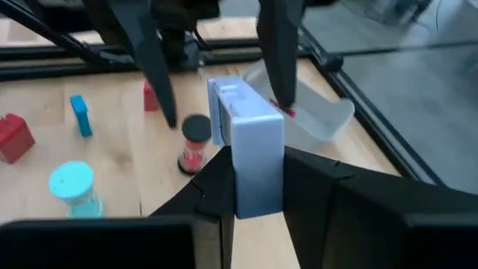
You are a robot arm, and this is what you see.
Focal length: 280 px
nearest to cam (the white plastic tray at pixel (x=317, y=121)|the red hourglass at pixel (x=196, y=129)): red hourglass
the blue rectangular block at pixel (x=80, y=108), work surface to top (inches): 2.6
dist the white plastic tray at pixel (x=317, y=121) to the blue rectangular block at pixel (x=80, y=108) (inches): 17.4
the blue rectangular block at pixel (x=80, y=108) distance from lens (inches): 16.2
